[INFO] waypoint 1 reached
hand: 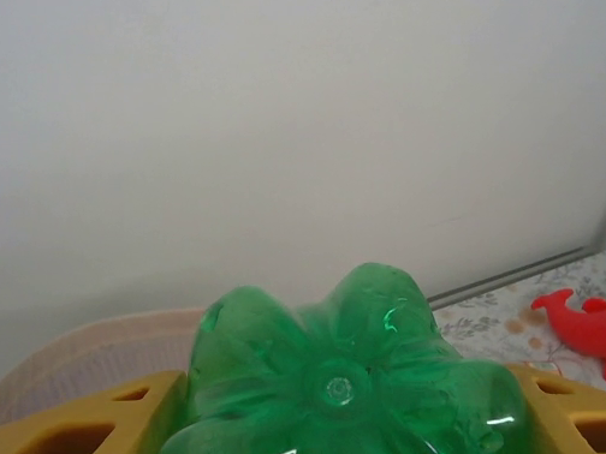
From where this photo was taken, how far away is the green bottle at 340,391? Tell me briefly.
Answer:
The depth is 0.071 m.
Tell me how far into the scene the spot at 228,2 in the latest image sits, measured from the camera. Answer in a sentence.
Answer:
The camera is 0.439 m from the spot at 228,2 in the latest image.
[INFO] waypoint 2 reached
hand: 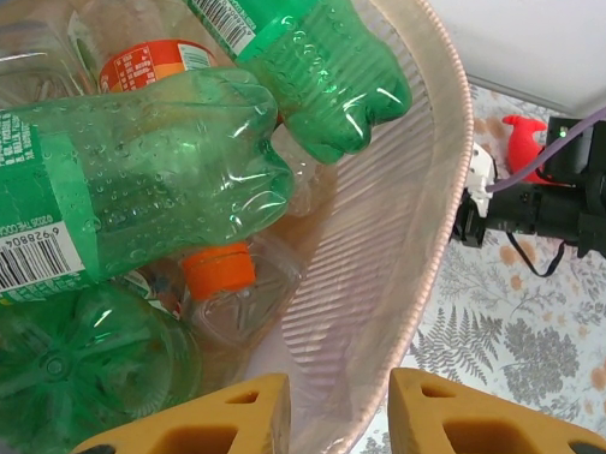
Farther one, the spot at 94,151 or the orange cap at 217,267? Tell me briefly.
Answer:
The orange cap at 217,267 lies farther out.
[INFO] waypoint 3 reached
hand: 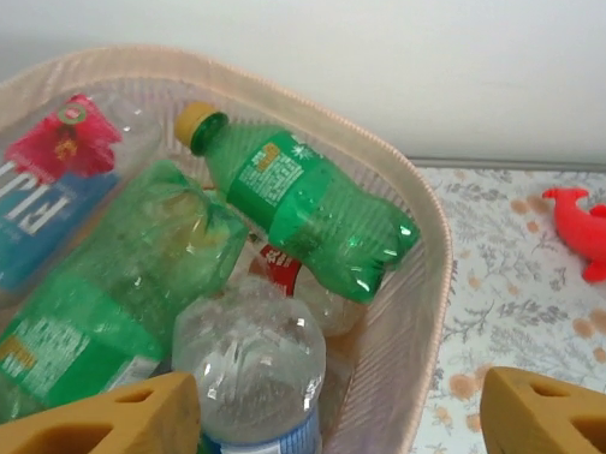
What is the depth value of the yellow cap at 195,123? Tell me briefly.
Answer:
Its depth is about 0.294 m.
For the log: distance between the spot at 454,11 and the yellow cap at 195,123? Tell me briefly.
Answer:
Straight line: 0.419 m.
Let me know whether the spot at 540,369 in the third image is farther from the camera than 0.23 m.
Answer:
yes
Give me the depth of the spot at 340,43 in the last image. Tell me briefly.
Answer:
Roughly 0.578 m.
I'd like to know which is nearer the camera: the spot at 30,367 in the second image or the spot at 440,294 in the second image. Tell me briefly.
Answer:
Looks like the spot at 30,367 in the second image.
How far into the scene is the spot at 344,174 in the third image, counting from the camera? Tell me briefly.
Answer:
Around 0.277 m.
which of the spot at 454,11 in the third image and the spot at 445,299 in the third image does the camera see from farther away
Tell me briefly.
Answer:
Probably the spot at 454,11 in the third image.
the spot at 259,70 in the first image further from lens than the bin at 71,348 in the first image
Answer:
yes
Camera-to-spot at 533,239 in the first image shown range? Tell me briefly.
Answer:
The depth is 0.842 m.
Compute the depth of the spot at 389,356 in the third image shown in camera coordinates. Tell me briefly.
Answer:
Its depth is about 0.254 m.
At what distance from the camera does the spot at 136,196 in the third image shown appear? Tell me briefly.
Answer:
0.207 m from the camera.
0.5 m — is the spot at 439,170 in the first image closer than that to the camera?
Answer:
no
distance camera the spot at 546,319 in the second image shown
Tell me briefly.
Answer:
The depth is 0.632 m.
